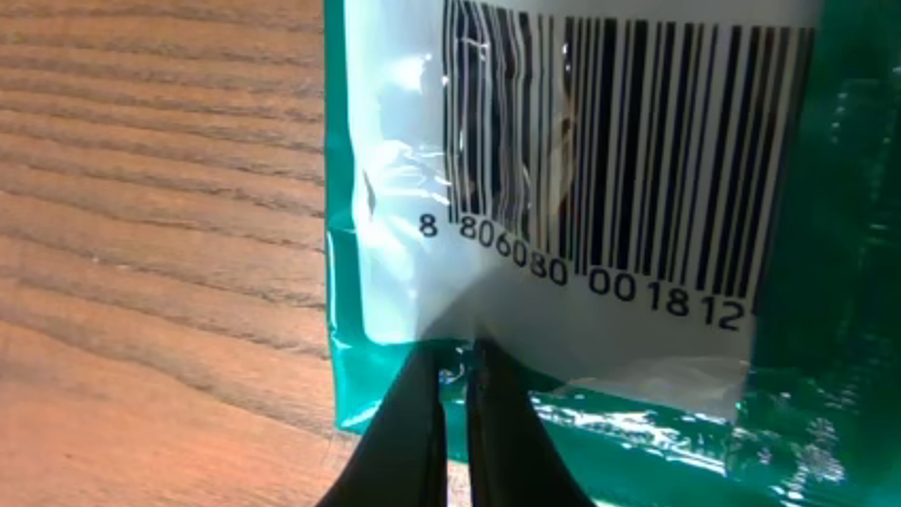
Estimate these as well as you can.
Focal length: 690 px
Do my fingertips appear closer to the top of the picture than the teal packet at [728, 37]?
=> No
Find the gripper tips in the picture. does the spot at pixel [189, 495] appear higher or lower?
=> Lower
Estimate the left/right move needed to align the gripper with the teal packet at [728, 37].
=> Right: 27 mm
